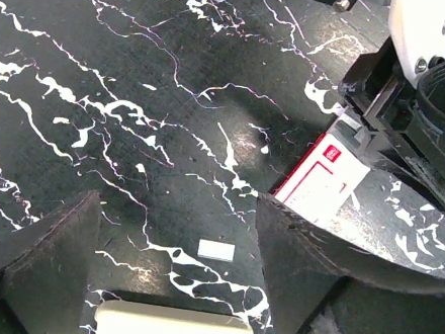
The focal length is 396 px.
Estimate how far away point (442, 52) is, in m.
0.153
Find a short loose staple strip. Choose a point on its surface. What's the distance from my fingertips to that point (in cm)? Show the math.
Where the fingertips would meet: pixel (175, 202), depth ≈ 14.9 cm
Short loose staple strip: pixel (217, 250), depth ≈ 28.0 cm
Forward = object depth - fingertip depth = 28.0 - 14.9 = 13.1 cm
Right of the fingertips ≈ 2.8 cm
Down from the fingertips ≈ 5.1 cm
Distance = √(forward² + right² + down²) = √(13.1² + 2.8² + 5.1²) = 14.3 cm
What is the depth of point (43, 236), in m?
0.098
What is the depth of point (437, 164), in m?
0.167
